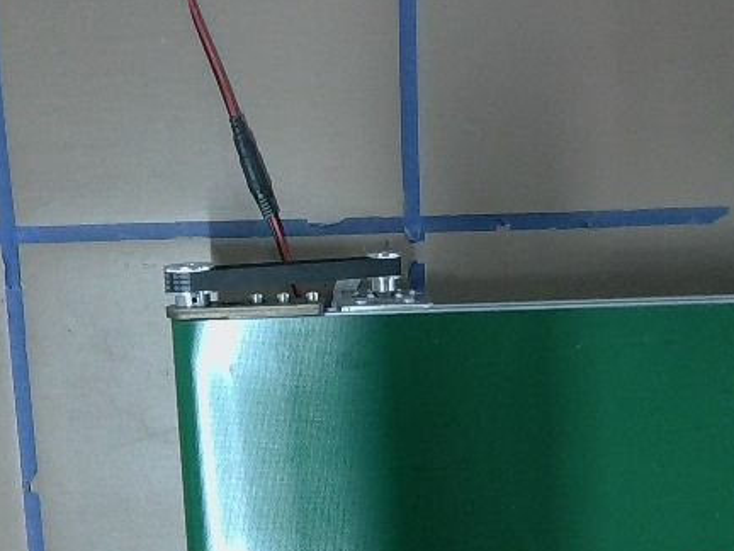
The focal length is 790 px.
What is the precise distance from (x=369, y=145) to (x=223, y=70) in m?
0.094

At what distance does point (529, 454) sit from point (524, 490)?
0.78 inches

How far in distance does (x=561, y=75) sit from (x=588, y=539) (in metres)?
0.259

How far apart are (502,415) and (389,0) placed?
24.0 cm

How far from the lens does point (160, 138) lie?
1.513ft

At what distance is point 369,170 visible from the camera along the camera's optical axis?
18.23 inches

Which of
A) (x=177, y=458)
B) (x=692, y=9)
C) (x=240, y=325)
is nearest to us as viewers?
(x=240, y=325)

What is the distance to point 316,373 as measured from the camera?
1.328ft

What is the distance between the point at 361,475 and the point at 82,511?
0.196 metres

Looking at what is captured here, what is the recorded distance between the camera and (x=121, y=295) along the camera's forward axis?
1.550 feet

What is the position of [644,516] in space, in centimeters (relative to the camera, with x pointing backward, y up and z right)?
(-41.4, -12.7, 14.7)

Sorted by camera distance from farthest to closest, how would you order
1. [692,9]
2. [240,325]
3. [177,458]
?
[177,458] → [692,9] → [240,325]

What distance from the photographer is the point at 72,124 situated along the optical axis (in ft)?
1.510

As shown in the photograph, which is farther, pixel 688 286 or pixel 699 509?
pixel 688 286

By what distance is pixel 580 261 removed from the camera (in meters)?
0.469

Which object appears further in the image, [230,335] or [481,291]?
[481,291]

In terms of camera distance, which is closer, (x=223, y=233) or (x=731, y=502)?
(x=731, y=502)

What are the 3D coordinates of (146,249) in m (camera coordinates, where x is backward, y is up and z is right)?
(-0.469, 0.016, -0.131)

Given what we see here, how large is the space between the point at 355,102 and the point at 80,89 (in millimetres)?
159

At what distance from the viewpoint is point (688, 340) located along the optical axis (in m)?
0.402

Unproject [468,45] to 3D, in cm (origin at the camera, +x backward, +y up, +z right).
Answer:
(-45.4, 13.2, 5.8)

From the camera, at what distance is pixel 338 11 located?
0.452 m

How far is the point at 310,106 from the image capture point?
18.06 inches
